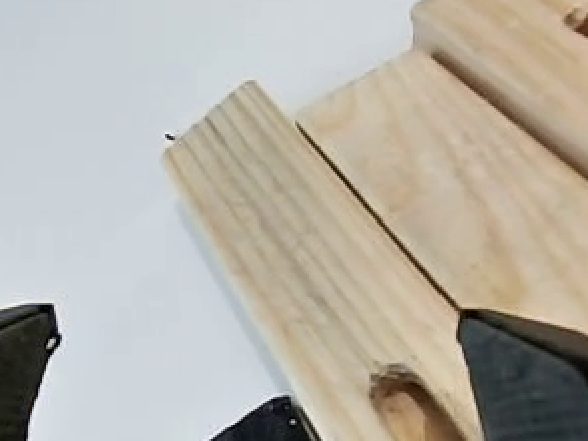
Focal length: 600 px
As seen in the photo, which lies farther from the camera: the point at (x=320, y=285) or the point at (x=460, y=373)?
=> point at (x=320, y=285)
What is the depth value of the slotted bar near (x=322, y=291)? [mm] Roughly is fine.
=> 136
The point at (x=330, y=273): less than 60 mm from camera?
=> No.
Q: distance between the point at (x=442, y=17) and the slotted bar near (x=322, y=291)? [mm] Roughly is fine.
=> 79
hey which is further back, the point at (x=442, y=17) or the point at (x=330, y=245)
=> point at (x=442, y=17)
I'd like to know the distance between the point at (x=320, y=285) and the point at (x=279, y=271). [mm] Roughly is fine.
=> 11
